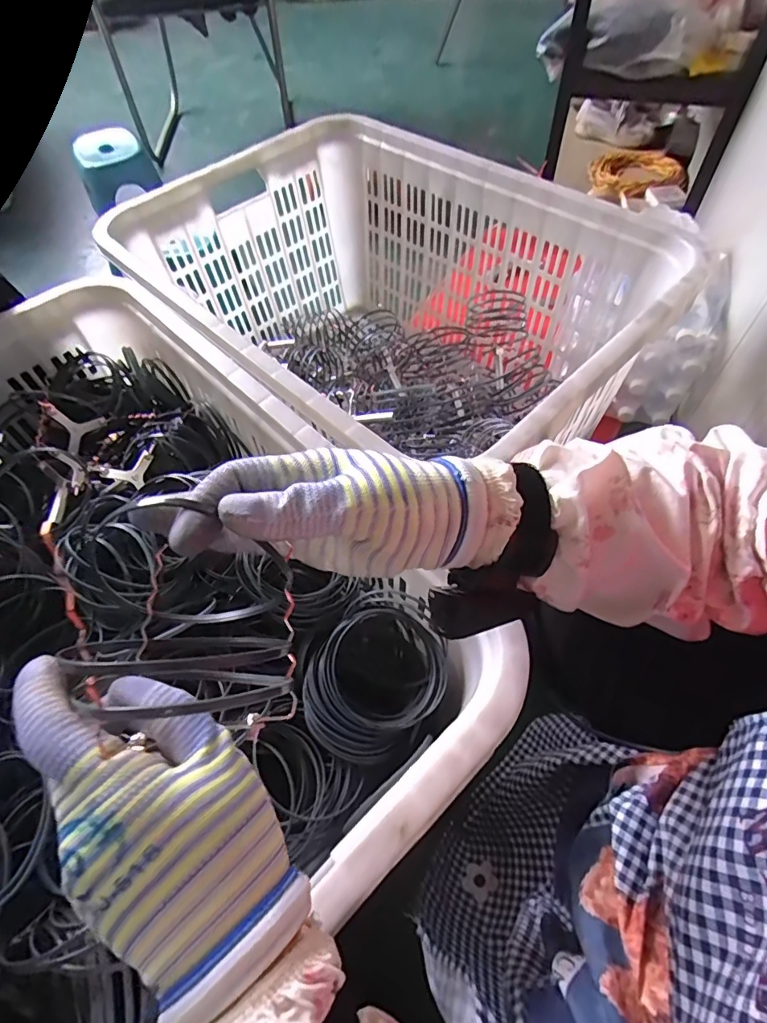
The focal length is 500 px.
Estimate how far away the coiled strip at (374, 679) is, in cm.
49.5
